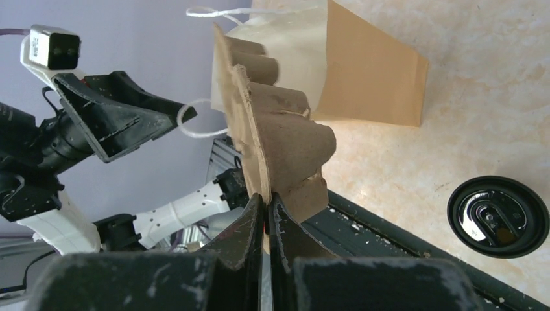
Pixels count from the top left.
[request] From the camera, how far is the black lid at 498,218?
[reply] 0.293m
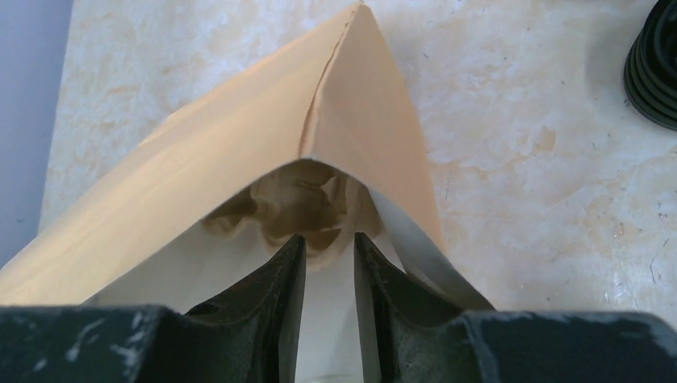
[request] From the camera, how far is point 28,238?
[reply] 0.558m
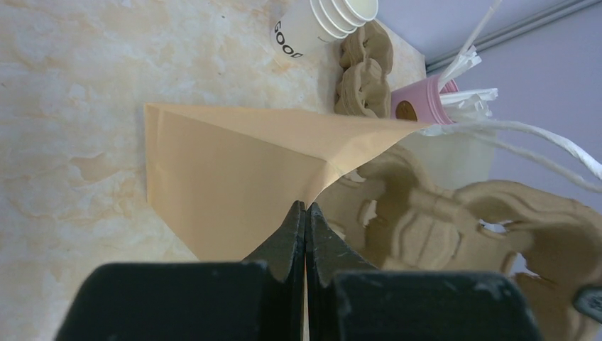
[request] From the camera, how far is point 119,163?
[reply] 0.328m
